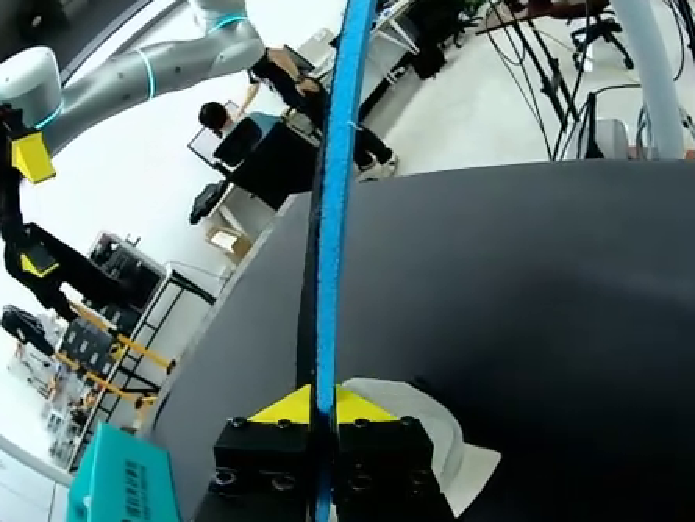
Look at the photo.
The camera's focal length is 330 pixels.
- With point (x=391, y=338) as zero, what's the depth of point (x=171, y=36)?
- By about 202 cm.
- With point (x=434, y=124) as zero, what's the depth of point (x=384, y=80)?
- By about 135 cm.
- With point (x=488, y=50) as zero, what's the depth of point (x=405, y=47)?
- By about 73 cm.
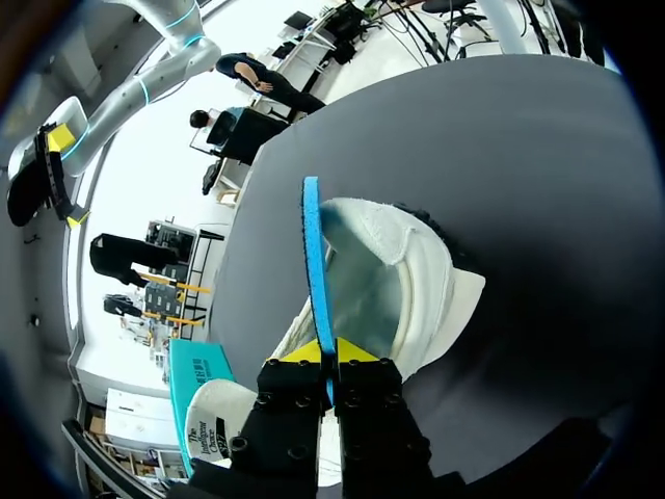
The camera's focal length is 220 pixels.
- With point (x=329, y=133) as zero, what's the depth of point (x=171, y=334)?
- By about 183 cm.
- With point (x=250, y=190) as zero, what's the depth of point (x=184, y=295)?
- By about 148 cm.
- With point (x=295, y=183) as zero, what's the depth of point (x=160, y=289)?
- By about 162 cm.
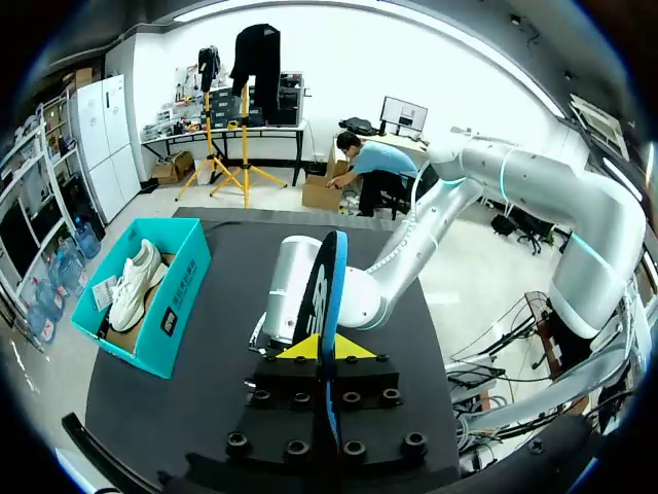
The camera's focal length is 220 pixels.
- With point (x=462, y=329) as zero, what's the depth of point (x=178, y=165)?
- By about 93 cm.
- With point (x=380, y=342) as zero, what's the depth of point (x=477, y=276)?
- By about 140 cm.
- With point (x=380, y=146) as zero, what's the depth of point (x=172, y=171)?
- By about 61 cm.
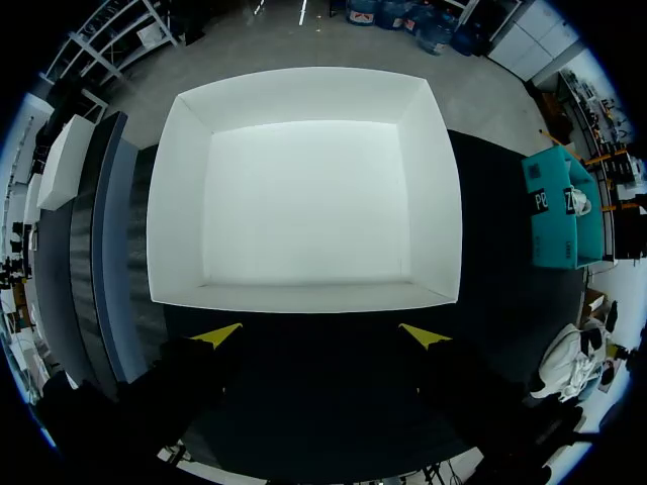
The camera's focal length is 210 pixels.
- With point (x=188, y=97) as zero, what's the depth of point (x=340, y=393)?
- By about 12 cm.
